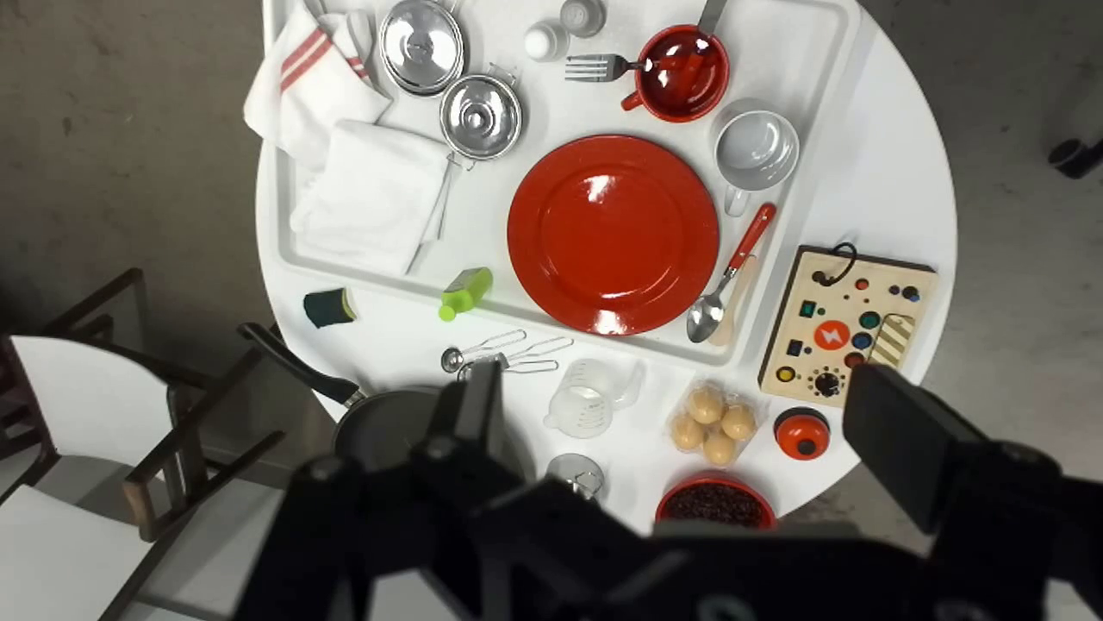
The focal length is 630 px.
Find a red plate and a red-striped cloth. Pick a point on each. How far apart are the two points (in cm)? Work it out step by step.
Red plate: at (612, 233), depth ≈ 77.6 cm
Red-striped cloth: at (297, 113), depth ≈ 75.1 cm
Difference across the image ≈ 40.1 cm
Depth difference = 77.6 - 75.1 = 2.5 cm
Straight-line distance = √(difference across the image² + depth difference²) = √(40.1² + 2.5²) = 40.2 cm
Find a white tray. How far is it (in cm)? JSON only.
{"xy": [784, 69], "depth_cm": 66.0}
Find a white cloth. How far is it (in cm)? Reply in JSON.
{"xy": [379, 198], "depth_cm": 79.3}
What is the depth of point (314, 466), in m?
0.108
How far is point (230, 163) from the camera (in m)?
1.646
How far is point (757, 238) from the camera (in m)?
0.740
